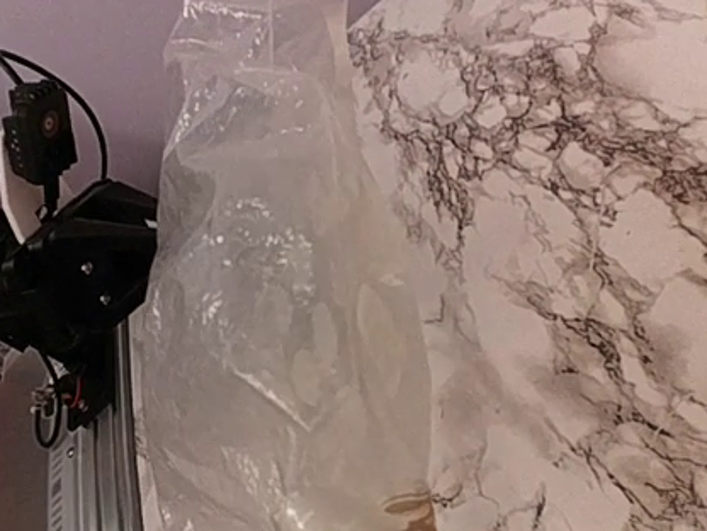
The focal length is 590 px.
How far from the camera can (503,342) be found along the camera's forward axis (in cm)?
28.3

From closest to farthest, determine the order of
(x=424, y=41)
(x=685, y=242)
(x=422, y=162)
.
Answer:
1. (x=685, y=242)
2. (x=422, y=162)
3. (x=424, y=41)

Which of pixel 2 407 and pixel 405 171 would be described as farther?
pixel 2 407

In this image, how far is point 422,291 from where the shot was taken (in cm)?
33.6

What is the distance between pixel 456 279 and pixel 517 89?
151mm

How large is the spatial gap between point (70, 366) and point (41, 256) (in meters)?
0.285

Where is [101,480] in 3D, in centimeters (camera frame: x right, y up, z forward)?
(-20.9, -17.7, 43.2)

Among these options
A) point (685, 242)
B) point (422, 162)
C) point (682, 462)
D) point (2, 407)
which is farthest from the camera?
point (2, 407)

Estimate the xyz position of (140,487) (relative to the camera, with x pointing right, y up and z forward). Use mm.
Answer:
(-158, -164, 394)

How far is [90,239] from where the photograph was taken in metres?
0.289

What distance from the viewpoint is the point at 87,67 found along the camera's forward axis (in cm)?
60.8

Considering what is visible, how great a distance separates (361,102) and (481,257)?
0.762 ft

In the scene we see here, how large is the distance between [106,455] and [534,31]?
48.3 centimetres

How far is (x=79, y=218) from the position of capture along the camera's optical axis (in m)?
0.303

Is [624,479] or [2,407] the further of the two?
[2,407]

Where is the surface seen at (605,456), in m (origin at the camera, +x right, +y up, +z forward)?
(0.106, -0.078, 0.220)

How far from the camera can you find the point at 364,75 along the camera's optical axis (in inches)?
20.63

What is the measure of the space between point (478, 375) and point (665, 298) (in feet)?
0.322

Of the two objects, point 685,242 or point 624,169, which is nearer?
point 685,242

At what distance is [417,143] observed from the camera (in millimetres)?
418

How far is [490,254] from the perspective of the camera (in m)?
0.319

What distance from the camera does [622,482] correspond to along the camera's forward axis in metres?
0.209

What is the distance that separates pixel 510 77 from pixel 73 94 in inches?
19.43
